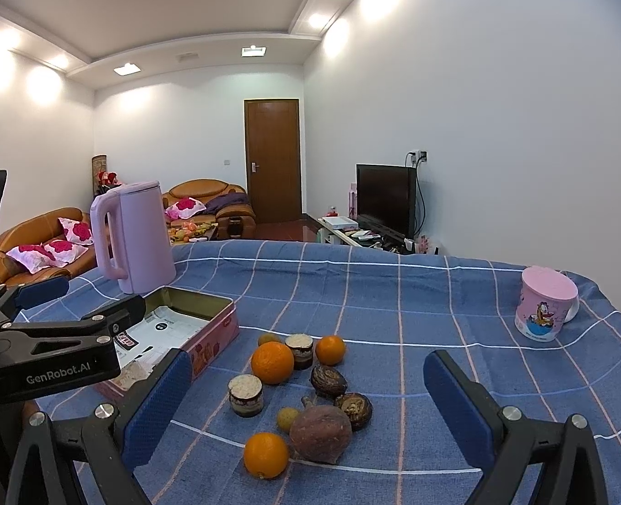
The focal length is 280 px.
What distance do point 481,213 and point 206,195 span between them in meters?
3.538

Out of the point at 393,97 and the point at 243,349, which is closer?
the point at 243,349

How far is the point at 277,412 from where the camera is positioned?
0.219m

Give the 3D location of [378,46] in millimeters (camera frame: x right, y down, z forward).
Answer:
(568, -1741, 1840)

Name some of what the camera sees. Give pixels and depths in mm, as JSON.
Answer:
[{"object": "pink cartoon cup", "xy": [543, 305], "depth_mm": 285}, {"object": "large purple-brown fruit", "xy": [320, 432], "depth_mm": 171}]

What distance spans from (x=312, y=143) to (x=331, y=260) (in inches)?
150.11

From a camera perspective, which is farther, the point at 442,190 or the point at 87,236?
the point at 87,236

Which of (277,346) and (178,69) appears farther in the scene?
(178,69)

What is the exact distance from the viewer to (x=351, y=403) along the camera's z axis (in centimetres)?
22.3

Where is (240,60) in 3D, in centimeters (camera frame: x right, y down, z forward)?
(-108.8, -305.7, 358.2)

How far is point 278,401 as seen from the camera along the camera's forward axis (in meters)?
0.251

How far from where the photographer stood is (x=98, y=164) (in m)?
3.419

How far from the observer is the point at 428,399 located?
0.237m

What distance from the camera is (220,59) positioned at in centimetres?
342.7

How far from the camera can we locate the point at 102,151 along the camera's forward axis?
135.10 inches

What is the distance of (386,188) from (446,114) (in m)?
0.676

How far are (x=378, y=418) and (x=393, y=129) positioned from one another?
207.9cm

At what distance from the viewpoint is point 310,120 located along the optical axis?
3937mm
